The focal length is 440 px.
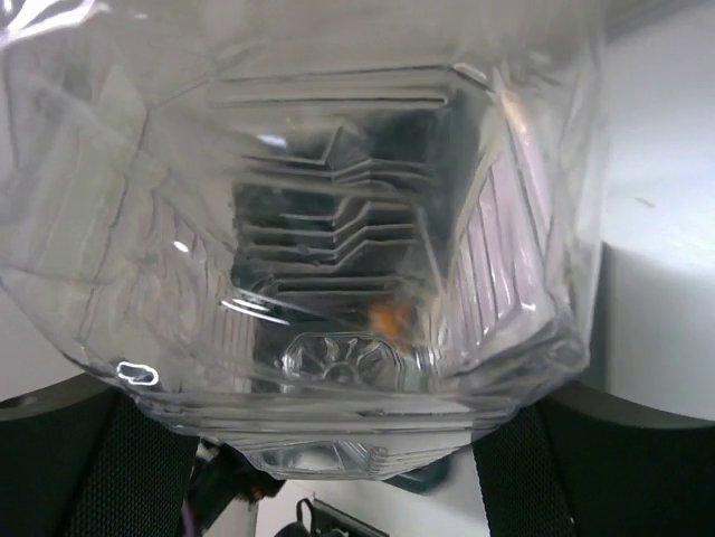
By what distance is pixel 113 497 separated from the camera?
84 millimetres

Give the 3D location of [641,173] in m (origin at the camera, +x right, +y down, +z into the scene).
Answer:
(0.341, -0.122, 0.519)

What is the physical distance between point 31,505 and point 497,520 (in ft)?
0.318

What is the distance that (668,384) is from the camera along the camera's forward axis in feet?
1.513

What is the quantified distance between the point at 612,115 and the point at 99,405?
0.648 meters

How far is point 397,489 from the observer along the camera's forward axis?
704 mm

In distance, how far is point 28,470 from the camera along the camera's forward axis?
0.206ft

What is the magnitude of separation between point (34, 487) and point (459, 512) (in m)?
0.657

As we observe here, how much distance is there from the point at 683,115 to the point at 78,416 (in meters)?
0.634

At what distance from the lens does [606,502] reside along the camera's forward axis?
6.3 cm

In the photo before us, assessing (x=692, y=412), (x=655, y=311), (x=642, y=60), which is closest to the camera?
(x=692, y=412)

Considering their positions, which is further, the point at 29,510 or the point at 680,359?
the point at 680,359

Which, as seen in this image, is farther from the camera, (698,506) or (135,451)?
(135,451)

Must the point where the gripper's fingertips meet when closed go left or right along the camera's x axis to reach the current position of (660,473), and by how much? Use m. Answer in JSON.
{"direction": "right", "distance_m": 0.043}

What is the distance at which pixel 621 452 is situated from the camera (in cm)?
5.7

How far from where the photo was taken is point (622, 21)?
569 mm

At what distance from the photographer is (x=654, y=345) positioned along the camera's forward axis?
1.569 feet

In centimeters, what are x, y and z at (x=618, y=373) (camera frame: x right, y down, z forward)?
(30.0, 11.2, 49.9)

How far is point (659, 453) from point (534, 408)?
0.119 ft

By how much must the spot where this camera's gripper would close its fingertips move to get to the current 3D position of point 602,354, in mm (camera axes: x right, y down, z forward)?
(297, 77, 365)

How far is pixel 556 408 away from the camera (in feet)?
0.248

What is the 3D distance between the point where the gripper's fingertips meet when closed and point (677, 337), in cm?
47.2

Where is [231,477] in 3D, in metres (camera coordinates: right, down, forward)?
(-0.161, 0.257, 0.555)

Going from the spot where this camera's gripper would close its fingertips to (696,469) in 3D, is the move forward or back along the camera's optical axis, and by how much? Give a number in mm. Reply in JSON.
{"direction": "back", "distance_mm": 101}

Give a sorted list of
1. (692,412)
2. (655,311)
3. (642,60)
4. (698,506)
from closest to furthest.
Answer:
(698,506)
(692,412)
(655,311)
(642,60)

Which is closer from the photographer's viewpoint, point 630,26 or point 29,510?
point 29,510

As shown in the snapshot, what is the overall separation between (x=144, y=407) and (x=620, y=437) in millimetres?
93
